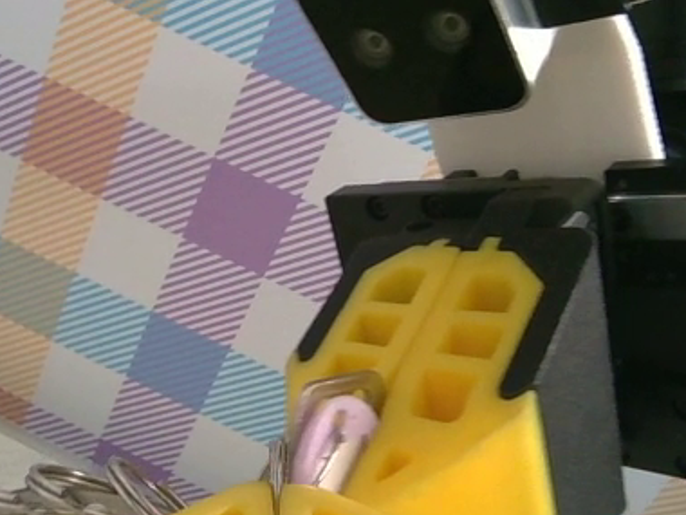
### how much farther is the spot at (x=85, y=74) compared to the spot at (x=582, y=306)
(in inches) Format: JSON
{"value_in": 19.7}

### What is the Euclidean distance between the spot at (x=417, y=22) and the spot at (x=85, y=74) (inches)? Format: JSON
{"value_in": 22.1}

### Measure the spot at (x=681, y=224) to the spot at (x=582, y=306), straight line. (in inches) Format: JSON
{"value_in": 1.5}

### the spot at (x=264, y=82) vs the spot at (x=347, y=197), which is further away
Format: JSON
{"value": "spot at (x=264, y=82)"}

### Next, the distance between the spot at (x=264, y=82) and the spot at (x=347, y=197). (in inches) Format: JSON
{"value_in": 18.1}

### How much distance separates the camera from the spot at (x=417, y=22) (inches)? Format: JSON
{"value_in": 5.5}

